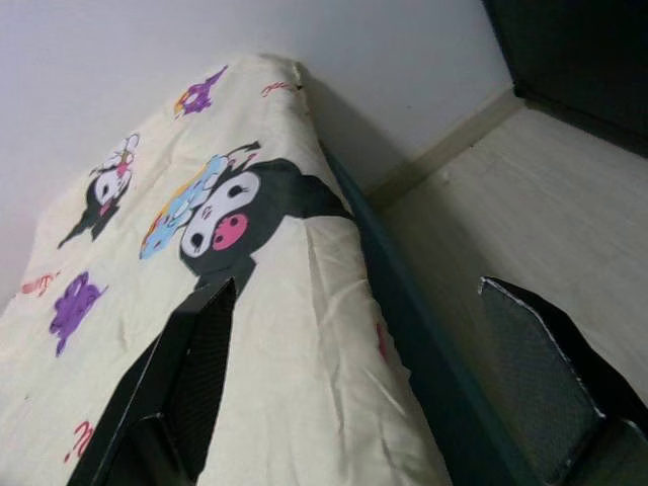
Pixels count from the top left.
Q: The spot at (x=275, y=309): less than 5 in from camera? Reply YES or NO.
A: NO
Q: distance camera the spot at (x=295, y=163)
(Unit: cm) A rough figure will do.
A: About 41 cm from the camera.
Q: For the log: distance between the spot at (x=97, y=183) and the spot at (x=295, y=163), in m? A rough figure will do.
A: Looks like 0.55 m.
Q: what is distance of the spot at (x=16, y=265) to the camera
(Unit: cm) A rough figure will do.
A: The camera is 94 cm from the spot at (x=16, y=265).
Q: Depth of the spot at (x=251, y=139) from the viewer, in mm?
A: The camera is 500 mm from the spot at (x=251, y=139).
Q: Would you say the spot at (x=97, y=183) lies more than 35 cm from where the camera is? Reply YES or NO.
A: YES
